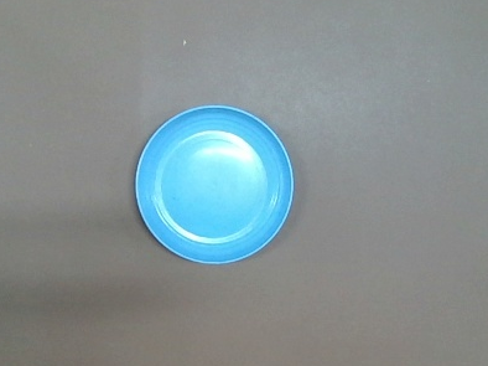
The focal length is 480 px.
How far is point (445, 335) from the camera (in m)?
0.676
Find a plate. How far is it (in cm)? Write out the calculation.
Location: (213, 179)
Edges: (214, 106), (214, 263)
Span in the image = 263 - 106 = 157 px
Actual span ≈ 19.6 cm
Distance = focal length · actual span / span in the image = 480 · 19.6 / 157 = 59.9 cm
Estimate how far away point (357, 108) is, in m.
0.610
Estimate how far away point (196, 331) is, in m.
0.657
